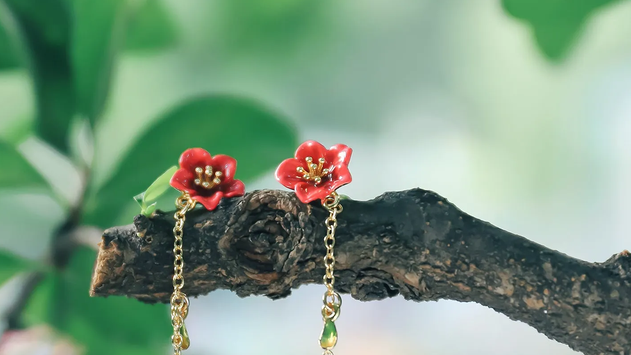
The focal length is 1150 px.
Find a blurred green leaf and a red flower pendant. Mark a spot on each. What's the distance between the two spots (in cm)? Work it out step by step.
Blurred green leaf: at (202, 131), depth ~ 21.3 cm
Red flower pendant: at (315, 170), depth ~ 14.9 cm
Offset in the image plane ~ 2.5 cm
Depth offset = 21.3 - 14.9 = 6.4 cm
Total distance = sqrt(offset in the image plane**2 + depth offset**2) = sqrt(2.5**2 + 6.4**2) = 6.9 cm
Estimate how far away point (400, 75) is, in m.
0.24
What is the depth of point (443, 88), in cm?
24.1
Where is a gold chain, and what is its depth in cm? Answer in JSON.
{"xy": [178, 330], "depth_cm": 15.4}
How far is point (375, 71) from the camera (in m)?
0.24
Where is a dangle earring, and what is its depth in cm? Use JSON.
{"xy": [312, 187], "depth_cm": 14.7}
